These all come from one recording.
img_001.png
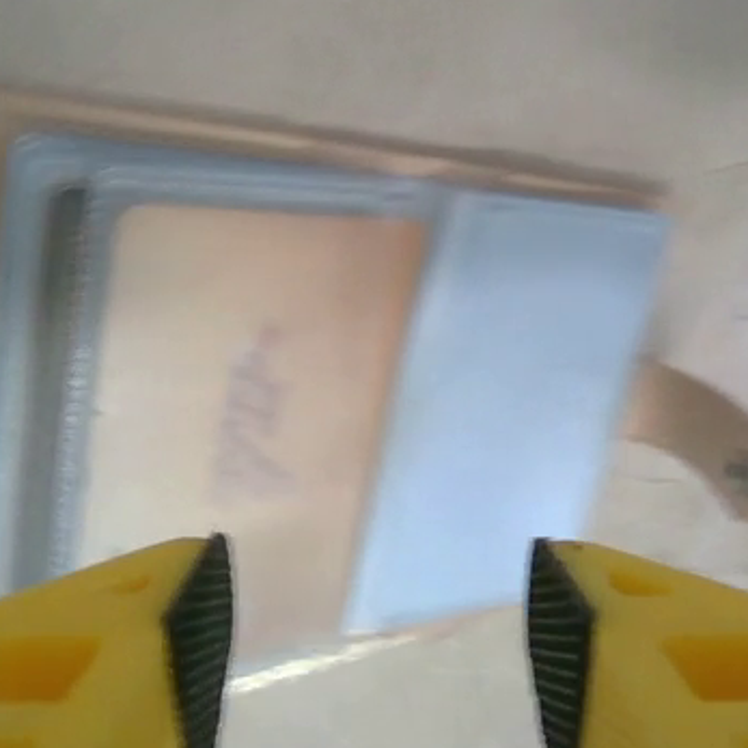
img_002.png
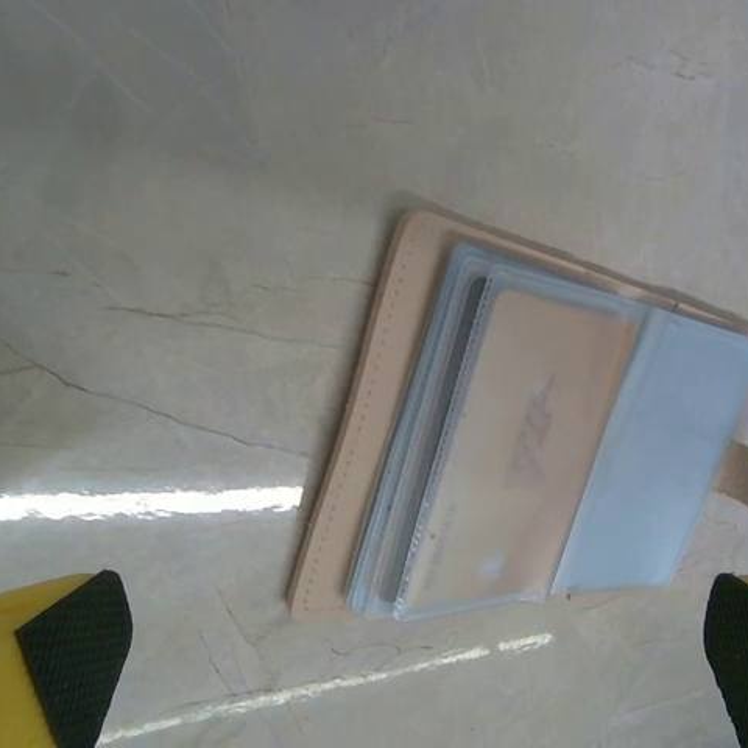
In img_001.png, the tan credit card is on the left.
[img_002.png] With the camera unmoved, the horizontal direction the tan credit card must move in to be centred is left.
